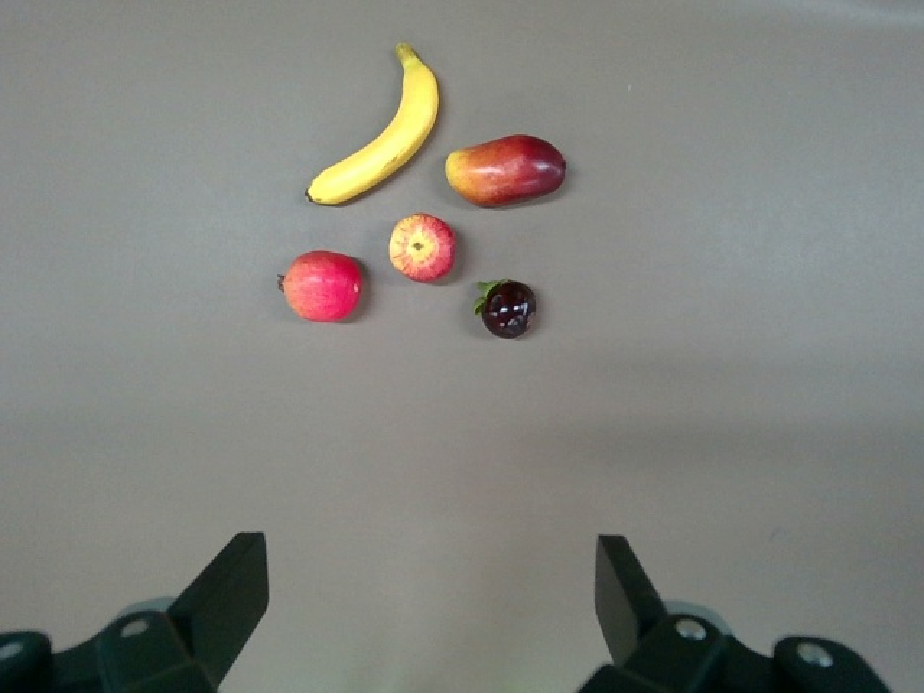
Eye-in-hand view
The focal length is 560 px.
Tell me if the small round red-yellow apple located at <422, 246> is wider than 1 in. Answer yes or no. Yes
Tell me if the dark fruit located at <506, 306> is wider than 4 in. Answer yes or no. No
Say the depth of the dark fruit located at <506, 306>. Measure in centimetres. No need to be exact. Around 58 cm
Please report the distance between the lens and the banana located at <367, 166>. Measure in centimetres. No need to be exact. Around 58 cm
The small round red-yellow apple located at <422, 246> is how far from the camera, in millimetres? Around 564 mm
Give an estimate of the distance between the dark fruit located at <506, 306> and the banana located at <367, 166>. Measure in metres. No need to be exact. Around 0.21 m
